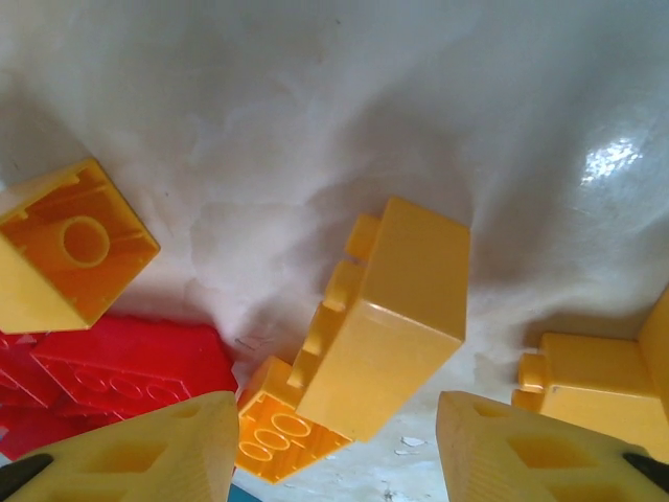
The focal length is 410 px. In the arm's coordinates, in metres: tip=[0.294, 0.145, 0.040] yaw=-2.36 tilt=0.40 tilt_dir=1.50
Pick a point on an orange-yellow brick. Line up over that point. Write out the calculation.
Orange-yellow brick: pixel (387, 324)
Spot straight below the gripper: (337, 410)
Offset right in the image ~ 0.009 m
Offset up in the image ~ 0.033 m
Image right, in the arm's axes = (cos(yaw), sin(yaw)) = (cos(-2.36), sin(-2.36)) = (-0.710, -0.704)
Image up, in the arm's axes = (-sin(yaw), cos(yaw)) = (0.704, -0.710)
Move = offset right * image right + offset up * image up = 0.009 * (-0.710, -0.704) + 0.033 * (0.704, -0.710) = (0.017, -0.030) m
New position = tip + move = (0.294, 0.145) + (0.017, -0.030) = (0.311, 0.115) m
Length of the move = sqrt(0.017**2 + (-0.030)**2) = 0.034 m
Lined up already (within 0.02 m)? 0.034 >= 0.02, so no
